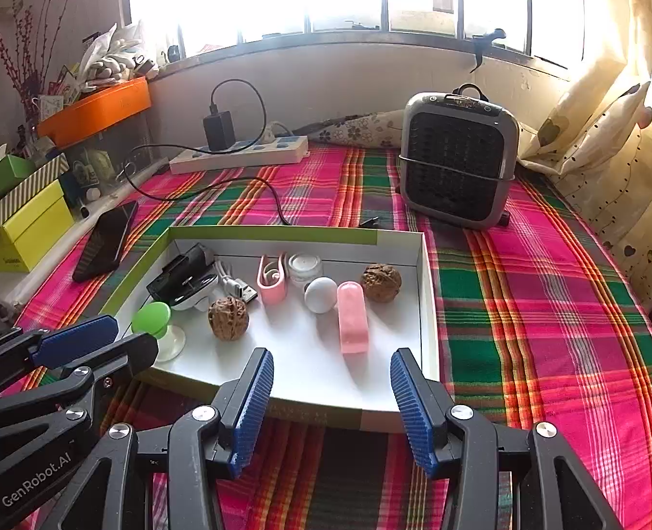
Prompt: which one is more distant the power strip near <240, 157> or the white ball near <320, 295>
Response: The power strip.

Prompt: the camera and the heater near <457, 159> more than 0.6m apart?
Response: No.

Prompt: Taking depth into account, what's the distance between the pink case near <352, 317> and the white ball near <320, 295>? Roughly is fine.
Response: 0.03m.

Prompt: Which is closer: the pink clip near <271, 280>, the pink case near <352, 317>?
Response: The pink case.

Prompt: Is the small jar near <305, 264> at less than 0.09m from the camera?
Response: No.

